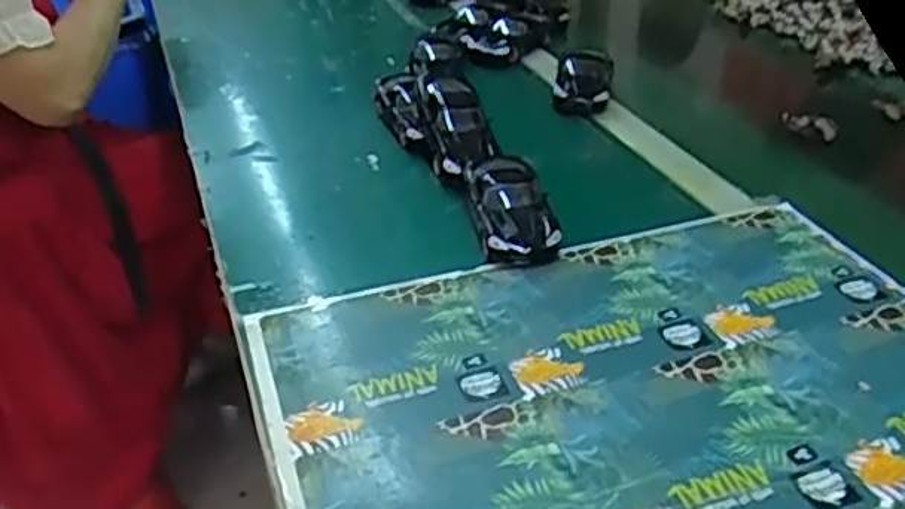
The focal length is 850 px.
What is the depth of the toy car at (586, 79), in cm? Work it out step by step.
Endpoints: (585, 49), (585, 116)
Physical size ≈ 7.2 cm
Size in the image = 116 - 49 = 67 px
Depth = focal length * physical size / size in the image = 850 * 7.2 / 67 = 91.3 cm
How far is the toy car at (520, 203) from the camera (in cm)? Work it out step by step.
Endpoints: (489, 157), (535, 263)
Physical size ≈ 9.3 cm
Size in the image = sqrt((535 - 489)^2 + (263 - 157)^2) = 116 px
Depth = focal length * physical size / size in the image = 850 * 9.3 / 116 = 68.1 cm
